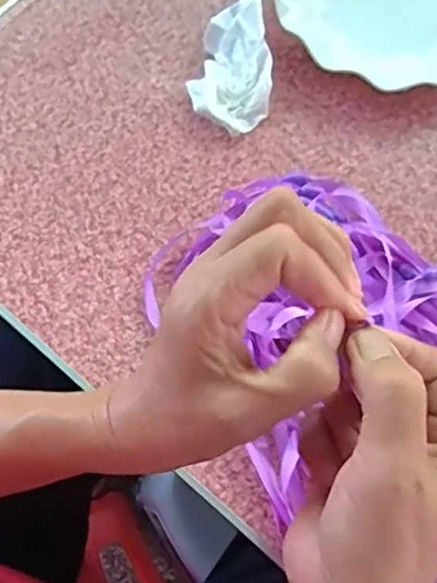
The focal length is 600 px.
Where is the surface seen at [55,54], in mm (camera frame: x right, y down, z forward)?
(-125, -178, 473)

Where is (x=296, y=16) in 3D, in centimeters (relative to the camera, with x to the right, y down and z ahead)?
(5.7, -20.4, 47.8)

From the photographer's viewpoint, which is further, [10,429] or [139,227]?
[139,227]

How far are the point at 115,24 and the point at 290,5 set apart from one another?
135mm

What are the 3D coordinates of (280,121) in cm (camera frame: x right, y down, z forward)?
(4.5, -12.2, 45.9)

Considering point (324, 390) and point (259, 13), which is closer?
point (324, 390)

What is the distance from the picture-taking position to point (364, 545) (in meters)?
0.213

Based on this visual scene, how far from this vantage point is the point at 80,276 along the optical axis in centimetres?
40.5

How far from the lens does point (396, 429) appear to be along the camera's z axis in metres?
0.215

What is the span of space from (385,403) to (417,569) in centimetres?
6.0

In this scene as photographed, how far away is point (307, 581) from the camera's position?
0.232m

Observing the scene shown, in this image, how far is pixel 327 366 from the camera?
0.755 feet

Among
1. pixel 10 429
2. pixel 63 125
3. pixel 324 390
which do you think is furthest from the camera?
pixel 63 125

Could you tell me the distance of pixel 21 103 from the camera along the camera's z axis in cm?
45.7

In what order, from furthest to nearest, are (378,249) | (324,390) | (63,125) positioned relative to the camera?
(63,125)
(378,249)
(324,390)

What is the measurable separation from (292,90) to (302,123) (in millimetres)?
30

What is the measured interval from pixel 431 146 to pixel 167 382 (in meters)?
0.310

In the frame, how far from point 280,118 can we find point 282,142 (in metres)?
0.020

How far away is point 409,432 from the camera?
0.702 ft

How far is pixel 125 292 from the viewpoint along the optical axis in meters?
0.402

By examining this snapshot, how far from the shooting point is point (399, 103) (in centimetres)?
46.8

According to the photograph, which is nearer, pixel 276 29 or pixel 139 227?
pixel 139 227

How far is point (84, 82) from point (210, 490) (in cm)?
31.3
